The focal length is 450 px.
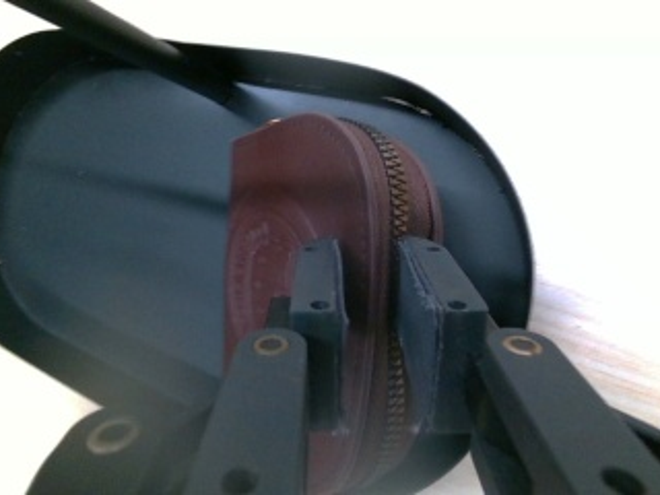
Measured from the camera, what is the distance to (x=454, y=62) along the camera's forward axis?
0.166 m

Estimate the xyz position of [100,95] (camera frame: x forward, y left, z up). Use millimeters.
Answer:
(232, 120, 79)

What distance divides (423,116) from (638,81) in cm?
6.9

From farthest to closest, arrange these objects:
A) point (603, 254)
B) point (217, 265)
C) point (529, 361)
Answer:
point (217, 265) → point (603, 254) → point (529, 361)

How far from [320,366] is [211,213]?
0.140 metres

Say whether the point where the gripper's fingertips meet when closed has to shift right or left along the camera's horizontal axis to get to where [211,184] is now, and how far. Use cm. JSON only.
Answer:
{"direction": "left", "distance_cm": 6.2}

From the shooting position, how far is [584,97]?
0.150 metres

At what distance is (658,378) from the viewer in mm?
139

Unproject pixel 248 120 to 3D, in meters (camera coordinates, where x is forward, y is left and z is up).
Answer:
(0.197, 0.036, 0.056)

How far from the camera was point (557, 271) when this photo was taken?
150 mm

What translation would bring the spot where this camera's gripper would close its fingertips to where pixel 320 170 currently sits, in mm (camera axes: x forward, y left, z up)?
(12, 11, 28)

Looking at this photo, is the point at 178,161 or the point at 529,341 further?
the point at 178,161

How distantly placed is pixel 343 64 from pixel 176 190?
0.101 m

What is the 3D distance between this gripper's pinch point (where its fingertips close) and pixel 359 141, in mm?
33

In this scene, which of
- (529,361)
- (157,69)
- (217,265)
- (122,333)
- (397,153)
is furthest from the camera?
(122,333)

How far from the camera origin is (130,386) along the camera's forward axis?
0.702 feet

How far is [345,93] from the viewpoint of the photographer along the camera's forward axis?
0.588 ft

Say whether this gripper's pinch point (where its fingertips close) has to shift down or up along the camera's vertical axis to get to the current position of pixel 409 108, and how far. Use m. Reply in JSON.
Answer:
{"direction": "up", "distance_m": 0.059}

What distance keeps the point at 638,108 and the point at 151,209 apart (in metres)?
0.201

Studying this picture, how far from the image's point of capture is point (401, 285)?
98mm

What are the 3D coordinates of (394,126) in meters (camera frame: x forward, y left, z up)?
(0.171, -0.025, 0.046)

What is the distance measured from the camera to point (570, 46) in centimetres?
15.2

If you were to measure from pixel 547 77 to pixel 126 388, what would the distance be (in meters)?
0.223

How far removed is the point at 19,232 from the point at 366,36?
8.56 inches

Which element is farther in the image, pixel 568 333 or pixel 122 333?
pixel 122 333

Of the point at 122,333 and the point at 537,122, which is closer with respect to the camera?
the point at 537,122

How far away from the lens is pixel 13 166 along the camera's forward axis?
0.838ft
